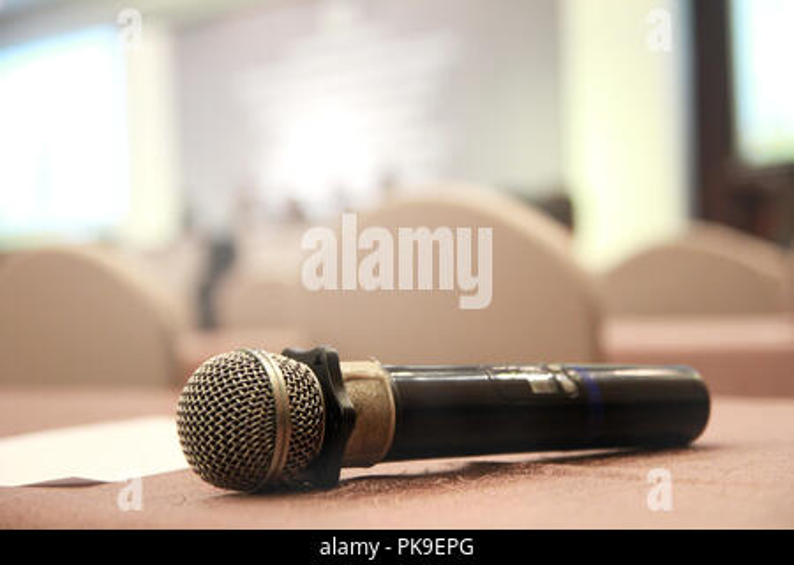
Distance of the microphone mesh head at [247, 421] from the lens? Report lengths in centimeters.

56.8 cm

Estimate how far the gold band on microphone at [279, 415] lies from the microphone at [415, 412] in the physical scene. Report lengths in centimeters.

6.3 cm

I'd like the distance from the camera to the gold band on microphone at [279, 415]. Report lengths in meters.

0.562 m

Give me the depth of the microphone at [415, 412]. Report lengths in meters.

0.599 m

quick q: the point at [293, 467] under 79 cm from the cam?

Yes

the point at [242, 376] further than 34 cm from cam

Yes

